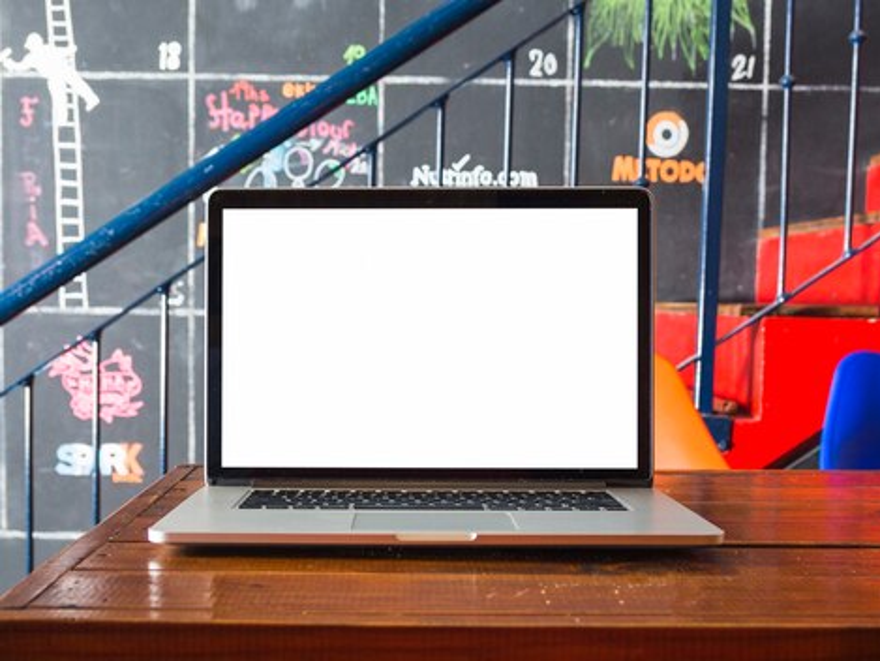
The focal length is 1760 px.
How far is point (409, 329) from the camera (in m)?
1.40
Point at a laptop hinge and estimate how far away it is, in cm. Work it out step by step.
Pixel: (428, 485)
Edges: (244, 481), (605, 485)
Size in pixels = √((605 - 244)² + (485 - 481)²) = 361 px
True size ≈ 28.3 cm
Depth = focal length × true size / size in pixels = 1760 × 28.3 / 361 = 138.0 cm
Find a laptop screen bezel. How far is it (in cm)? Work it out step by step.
Pixel: (434, 203)
Edges: (209, 316), (652, 320)
Size in pixels = √((652 - 209)² + (320 - 316)²) = 443 px
True size ≈ 35.3 cm
Depth = focal length × true size / size in pixels = 1760 × 35.3 / 443 = 140.2 cm
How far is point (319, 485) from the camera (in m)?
1.38
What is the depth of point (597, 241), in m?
1.41
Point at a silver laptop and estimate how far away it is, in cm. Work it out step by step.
Pixel: (430, 374)
Edges: (211, 368), (650, 374)
Size in pixels = √((650 - 211)² + (374 - 368)²) = 439 px
True size ≈ 34.7 cm
Depth = focal length × true size / size in pixels = 1760 × 34.7 / 439 = 139.1 cm
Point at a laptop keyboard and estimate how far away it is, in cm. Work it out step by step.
Pixel: (426, 500)
Edges: (246, 500), (625, 507)
Size in pixels = √((625 - 246)² + (507 - 500)²) = 379 px
True size ≈ 28.6 cm
Depth = focal length × true size / size in pixels = 1760 × 28.6 / 379 = 132.8 cm
